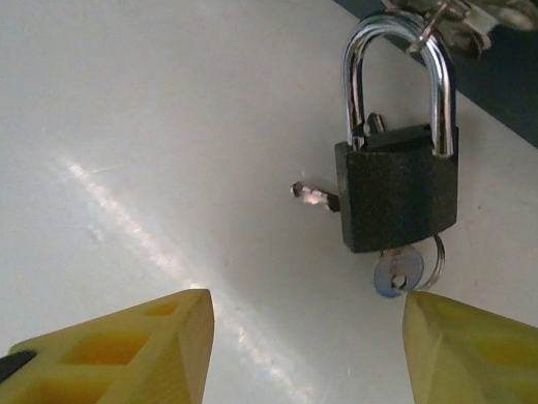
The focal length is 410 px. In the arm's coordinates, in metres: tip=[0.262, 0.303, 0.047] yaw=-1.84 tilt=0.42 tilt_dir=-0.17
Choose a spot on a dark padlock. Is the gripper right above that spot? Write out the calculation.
Dark padlock: pixel (395, 174)
Spot straight below the gripper: (313, 267)
Gap right in the picture ≈ 0.020 m
Gap up in the picture ≈ 0.032 m
Picture right, in the arm's axes = (cos(yaw), sin(yaw)) = (cos(-1.84), sin(-1.84)) = (-0.266, -0.964)
Picture up, in the arm's axes = (-sin(yaw), cos(yaw)) = (0.964, -0.266)
Move = gap right × picture right + gap up × picture up = 0.020 × (-0.266, -0.964) + 0.032 × (0.964, -0.266) = (0.026, -0.028) m
Goal = tip + move = (0.262, 0.303) + (0.026, -0.028) = (0.288, 0.275) m
Distance to move = √(0.026² + (-0.028)²) = 0.038 m
Lined up (within 0.02 m)? 0.038 ≥ 0.02, so no
